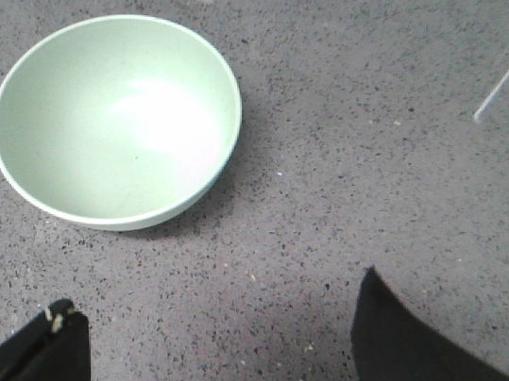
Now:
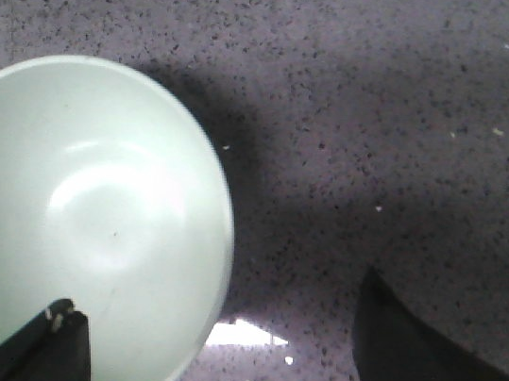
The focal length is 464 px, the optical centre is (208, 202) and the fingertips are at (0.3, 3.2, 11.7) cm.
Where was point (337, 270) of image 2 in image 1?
[295, 194]
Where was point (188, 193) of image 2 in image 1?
[204, 133]
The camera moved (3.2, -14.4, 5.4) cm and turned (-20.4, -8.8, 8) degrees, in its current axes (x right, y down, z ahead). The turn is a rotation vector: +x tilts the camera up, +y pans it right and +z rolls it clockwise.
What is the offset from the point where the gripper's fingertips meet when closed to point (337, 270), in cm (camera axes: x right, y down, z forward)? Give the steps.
In image 1: (295, 194)
Lens distortion: small
Without the rotation = (295, 194) rotated by (20.4, 8.8, -8) degrees = (368, -3)
Disparity in y = -3 − 270 = -273 px
Pixels from centre = -3 − 202 = -205 px
Depth = (focal length × move down − pixels from centre × move ahead) / disparity = (464 × (-14.4) − (-205) × 5.4) / (-273) = (-6681.6 − (-1107)) / (-273) = -5574.6 / (-273) = 20.4 cm
Right of the camera = (x − centre x) × depth / focal length = (337 − 208) × 20.4 / 464 = 5.7 cm
Down from the camera = (y − centre y) × depth / focal length = (270 − 202) × 20.4 / 464 = 3.0 cm
Offset = (right, down, depth) − fingertips = (5.7, 3.0, 20.4) − (0.3, 3.2, 11.7) = (5.4, -0.2, 8.7) cm
If I closed now, would that point be between the fingertips? no
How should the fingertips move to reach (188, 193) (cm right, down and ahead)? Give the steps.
In image 1: (204, 133)
Lens distortion: small
Without the rotation = (204, 133) rotated by (20.4, 8.8, -8) degrees = (257, -59)
Disparity in y = -59 − 193 = -252 px
Pixels from centre = -59 − 202 = -261 px
Depth = (focal length × move down − pixels from centre × move ahead) / disparity = (464 × (-14.4) − (-261) × 5.4) / (-252) = (-6681.6 − (-1409.4)) / (-252) = -5272.2 / (-252) = 20.9 cm
Right of the camera = (x − centre x) × depth / focal length = (188 − 208) × 20.9 / 464 = -0.9 cm
Down from the camera = (y − centre y) × depth / focal length = (193 − 202) × 20.9 / 464 = -0.4 cm
Offset = (right, down, depth) − fingertips = (-0.9, -0.4, 20.9) − (0.3, 3.2, 11.7) = (-1.2, -3.6, 9.2) cm
If I closed now, would that point be between the fingertips? no
